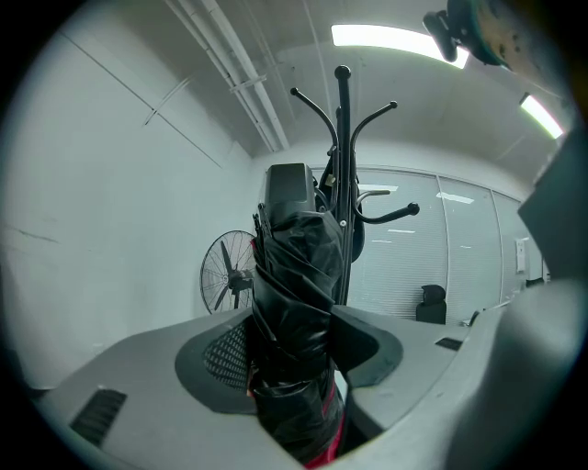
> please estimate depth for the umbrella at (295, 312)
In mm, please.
about 82mm
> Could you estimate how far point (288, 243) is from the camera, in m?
about 0.084m
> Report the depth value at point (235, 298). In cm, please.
about 107.5cm
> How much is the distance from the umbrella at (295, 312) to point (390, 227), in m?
about 1.615m
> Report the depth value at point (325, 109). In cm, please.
about 148.0cm
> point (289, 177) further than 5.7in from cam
no
